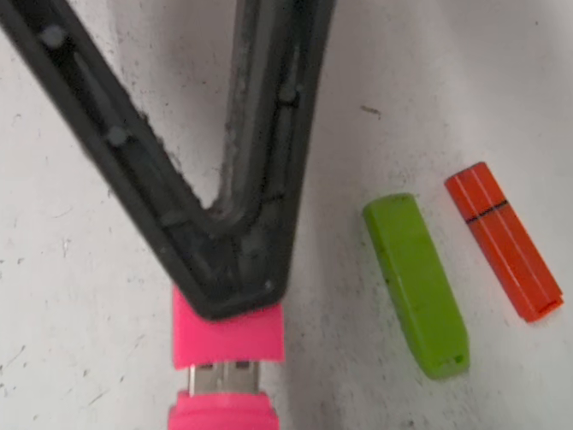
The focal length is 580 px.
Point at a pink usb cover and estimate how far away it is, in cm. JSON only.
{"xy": [250, 338], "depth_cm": 9.6}
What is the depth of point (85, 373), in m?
0.17
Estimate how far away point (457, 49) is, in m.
0.25
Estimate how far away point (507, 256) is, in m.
0.21
